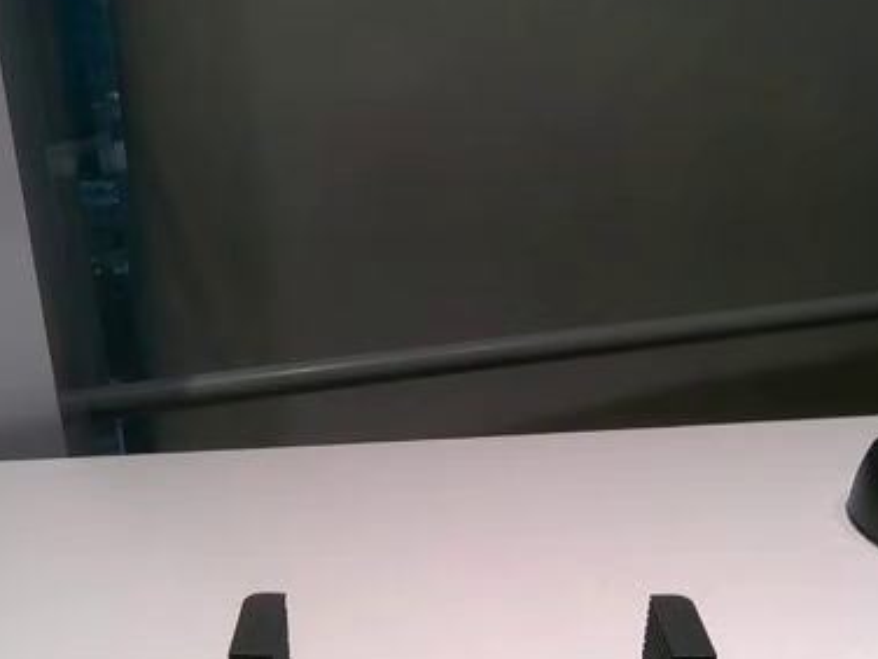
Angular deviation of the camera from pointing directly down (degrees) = 72 deg
